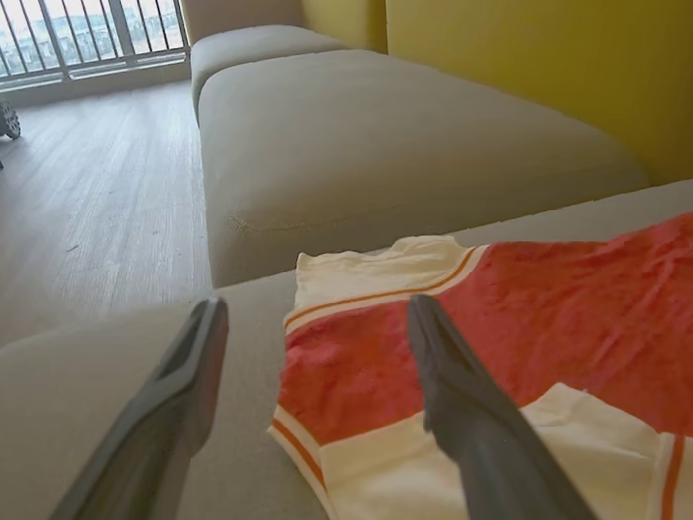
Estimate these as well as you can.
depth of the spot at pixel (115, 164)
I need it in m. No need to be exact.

1.89 meters

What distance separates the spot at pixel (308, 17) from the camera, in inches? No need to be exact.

92 inches

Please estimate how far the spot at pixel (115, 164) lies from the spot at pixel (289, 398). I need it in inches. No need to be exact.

77 inches

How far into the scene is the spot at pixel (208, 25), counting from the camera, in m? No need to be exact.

2.47 meters

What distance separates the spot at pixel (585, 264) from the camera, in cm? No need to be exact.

32 centimeters

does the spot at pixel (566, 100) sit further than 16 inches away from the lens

Yes

